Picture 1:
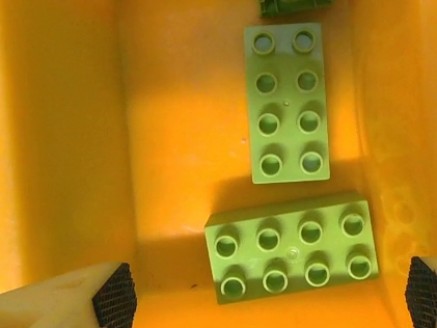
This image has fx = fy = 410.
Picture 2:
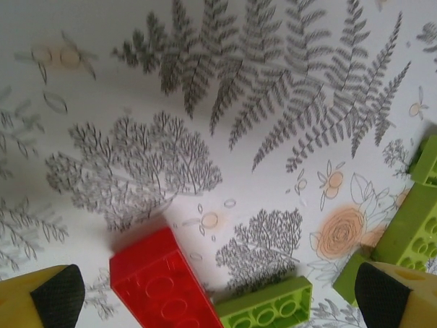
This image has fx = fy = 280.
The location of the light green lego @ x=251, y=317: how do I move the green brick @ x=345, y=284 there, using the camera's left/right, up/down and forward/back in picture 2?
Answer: left by 0.071 metres, down by 0.010 metres, back by 0.027 metres
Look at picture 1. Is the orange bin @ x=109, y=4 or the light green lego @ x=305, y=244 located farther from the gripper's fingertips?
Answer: the orange bin
